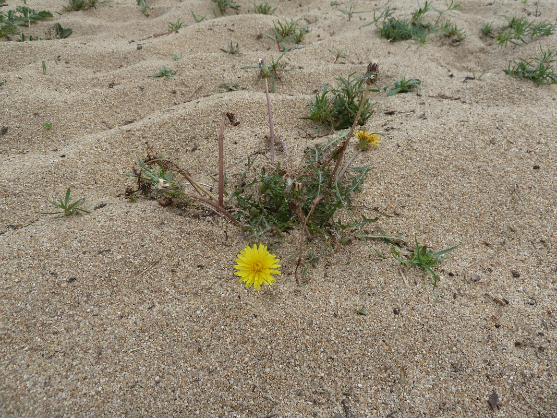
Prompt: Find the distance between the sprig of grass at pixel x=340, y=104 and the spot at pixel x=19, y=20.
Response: About 51.8 cm.

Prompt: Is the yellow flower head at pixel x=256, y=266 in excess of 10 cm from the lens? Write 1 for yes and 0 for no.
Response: 1

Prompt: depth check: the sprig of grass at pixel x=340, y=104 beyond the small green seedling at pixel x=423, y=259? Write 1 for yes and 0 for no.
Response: 1

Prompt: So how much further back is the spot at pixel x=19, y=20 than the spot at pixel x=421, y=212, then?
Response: Around 25.3 cm, I think.

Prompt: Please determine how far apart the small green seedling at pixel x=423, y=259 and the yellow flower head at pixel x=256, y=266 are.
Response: Approximately 13.0 cm.

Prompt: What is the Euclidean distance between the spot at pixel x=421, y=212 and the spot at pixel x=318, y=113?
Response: I get 15.3 cm.

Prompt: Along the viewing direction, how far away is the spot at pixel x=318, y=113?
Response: Maybe 42.4 cm.

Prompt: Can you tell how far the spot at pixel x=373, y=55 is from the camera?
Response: It's 53.2 cm away.

